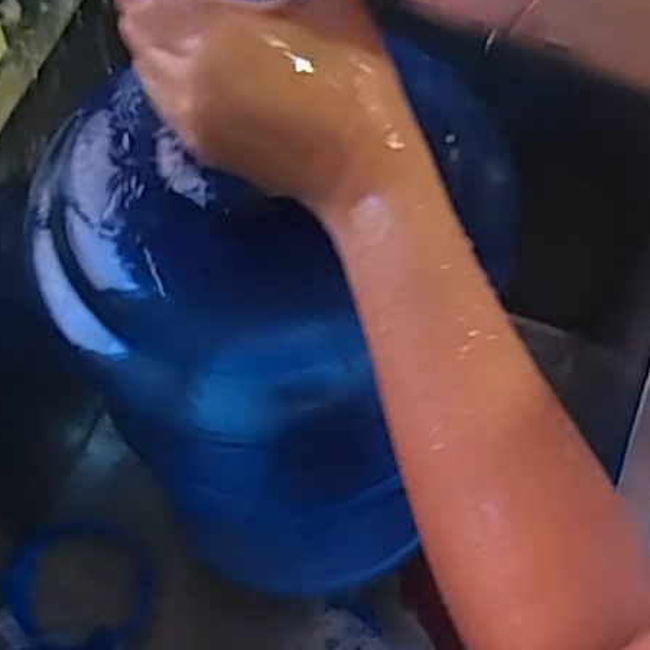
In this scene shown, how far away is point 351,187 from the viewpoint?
35.4 centimetres

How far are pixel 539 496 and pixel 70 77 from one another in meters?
0.476

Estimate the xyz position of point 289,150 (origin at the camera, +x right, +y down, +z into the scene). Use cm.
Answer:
(-1.4, -6.6, 35.3)

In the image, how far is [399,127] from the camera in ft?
1.156

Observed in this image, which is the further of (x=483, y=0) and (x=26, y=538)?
(x=26, y=538)

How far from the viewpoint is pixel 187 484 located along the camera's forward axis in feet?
2.181

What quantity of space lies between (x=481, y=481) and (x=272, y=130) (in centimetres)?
15.4

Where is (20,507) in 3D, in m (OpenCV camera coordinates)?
(-0.292, 0.176, 0.827)

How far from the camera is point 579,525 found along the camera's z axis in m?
0.308

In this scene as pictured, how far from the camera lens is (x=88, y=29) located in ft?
2.084

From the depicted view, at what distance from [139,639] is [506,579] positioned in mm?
558

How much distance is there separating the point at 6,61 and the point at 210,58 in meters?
0.338

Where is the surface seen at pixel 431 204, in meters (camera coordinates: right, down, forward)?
(0.041, -0.045, 0.350)

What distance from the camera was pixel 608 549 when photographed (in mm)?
306

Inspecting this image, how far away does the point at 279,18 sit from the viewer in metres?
0.338

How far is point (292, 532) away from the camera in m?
0.668

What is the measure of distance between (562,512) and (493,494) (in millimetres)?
25

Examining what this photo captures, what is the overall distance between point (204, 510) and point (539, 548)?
40.3 centimetres

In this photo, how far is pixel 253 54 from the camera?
0.336 meters
